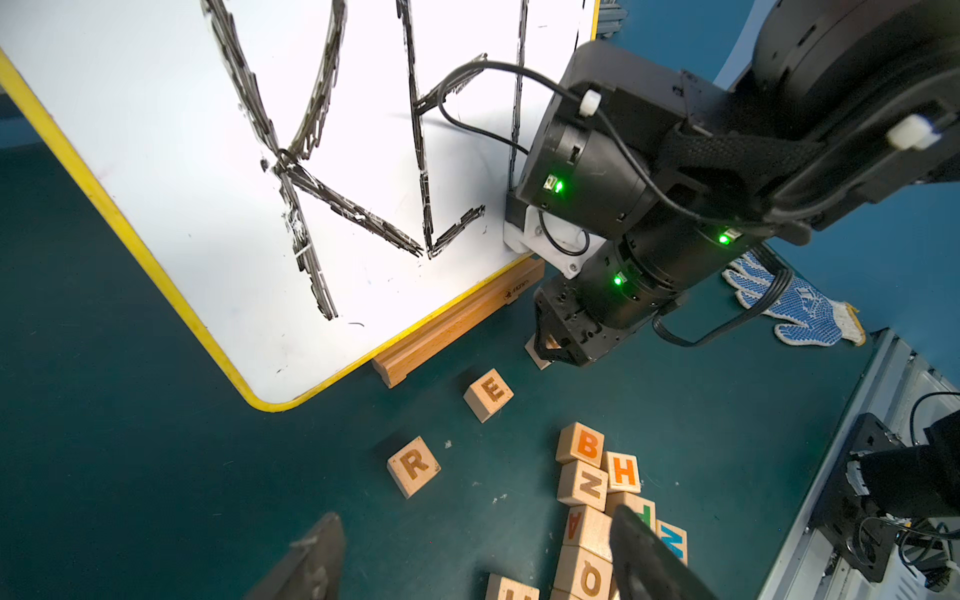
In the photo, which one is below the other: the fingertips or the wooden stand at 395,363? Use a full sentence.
The fingertips appear below the wooden stand at 395,363 in the photo.
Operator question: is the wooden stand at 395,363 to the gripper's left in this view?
Yes
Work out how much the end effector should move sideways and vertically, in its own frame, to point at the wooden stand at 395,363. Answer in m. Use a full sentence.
The alignment correction needed for the wooden stand at 395,363 in the gripper frame is 0.058 m to the left and 0.051 m down.
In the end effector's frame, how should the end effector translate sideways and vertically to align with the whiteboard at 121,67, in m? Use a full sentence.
The in-plane displacement from the gripper axis to the whiteboard at 121,67 amounts to 0.126 m to the left and 0.109 m up.
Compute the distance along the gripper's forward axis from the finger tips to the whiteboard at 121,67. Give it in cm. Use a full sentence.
The along-axis distance from the fingertips to the whiteboard at 121,67 works out to 8.3 cm.
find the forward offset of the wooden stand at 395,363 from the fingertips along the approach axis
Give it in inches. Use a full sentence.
The fingertips would draw even with the wooden stand at 395,363 after a forward move of 5.6 in.
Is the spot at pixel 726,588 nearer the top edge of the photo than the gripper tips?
No.
